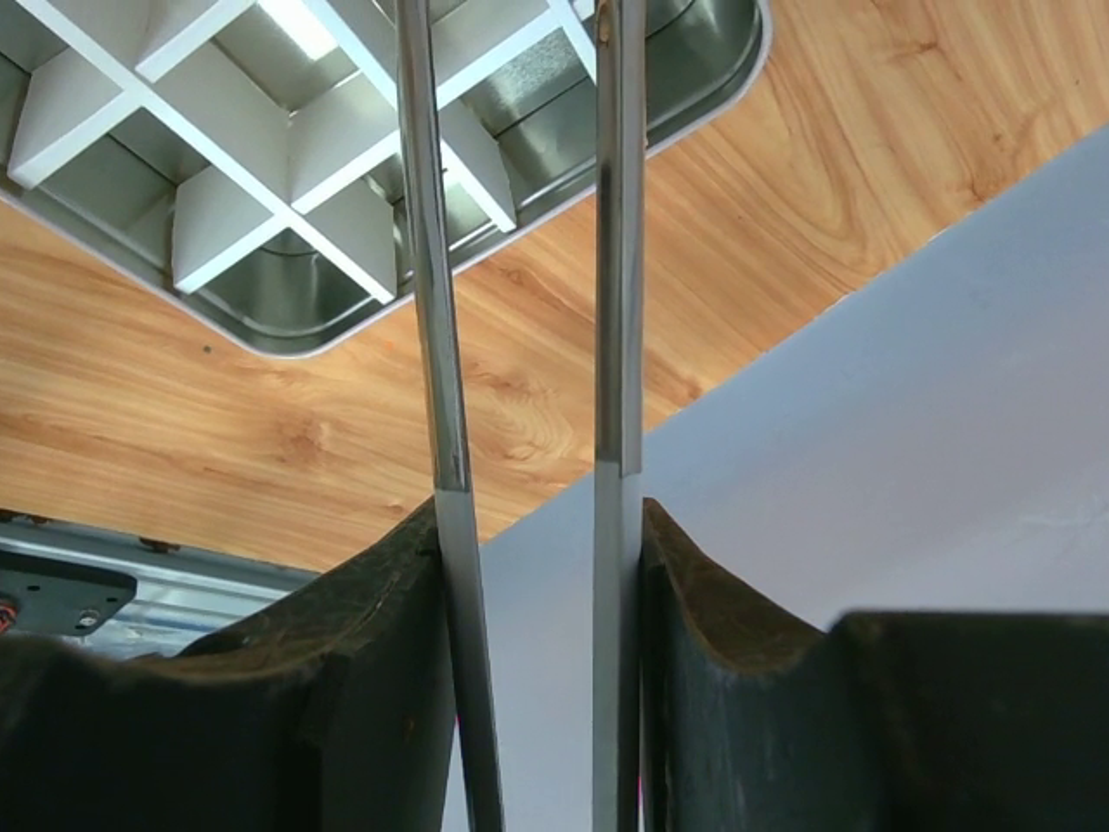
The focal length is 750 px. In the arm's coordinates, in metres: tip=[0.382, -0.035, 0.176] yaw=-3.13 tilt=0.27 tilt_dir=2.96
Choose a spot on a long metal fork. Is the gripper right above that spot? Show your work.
Long metal fork: at (480, 715)
Where the gripper would land: (462, 192)
Offset right in the image: about -0.020 m (measured in the arm's xy plane; from this camera angle, the point appears right of the landing spot)
Offset up in the image: about 0.011 m (measured in the arm's xy plane; from this camera angle, the point appears below the landing spot)
Image right, in the arm's axes = (cos(yaw), sin(yaw)) = (cos(-3.13), sin(-3.13)) = (-1.000, -0.012)
Image up, in the arm's axes = (-sin(yaw), cos(yaw)) = (0.012, -1.000)
Move = offset right * image right + offset up * image up = -0.020 * (-1.000, -0.012) + 0.011 * (0.012, -1.000) = (0.020, -0.011) m
Target = tip + move = (0.382, -0.035) + (0.020, -0.011) = (0.402, -0.046) m
Length of the move = sqrt(0.020^2 + (-0.011)^2) = 0.023 m
Lined up (within 0.02 m)? 0.023 >= 0.02, so no
